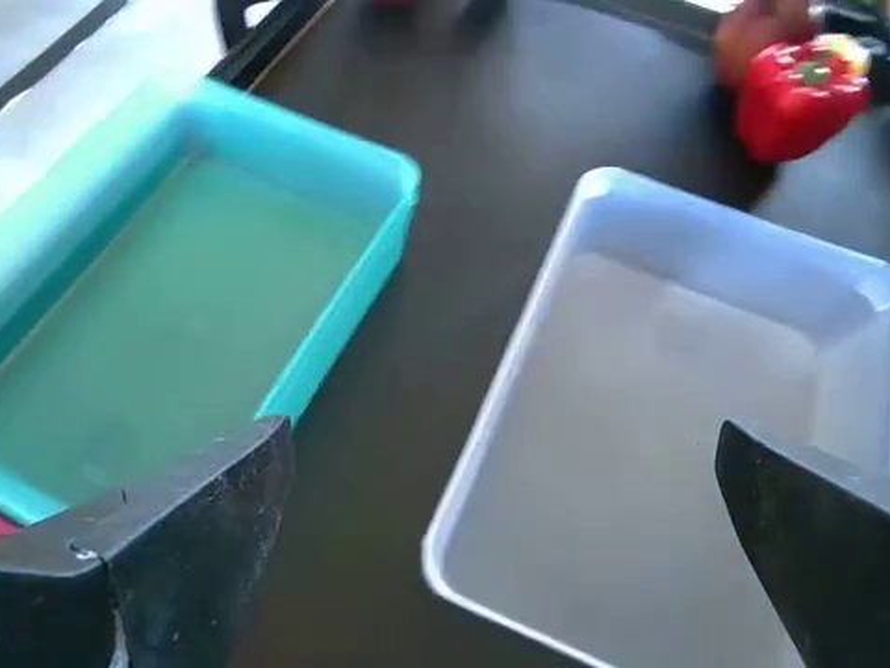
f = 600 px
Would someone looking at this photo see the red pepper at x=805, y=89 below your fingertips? No.
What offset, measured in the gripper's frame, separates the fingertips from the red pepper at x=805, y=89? It needs 23.2 centimetres right, 7.8 centimetres up and 33.1 centimetres forward.
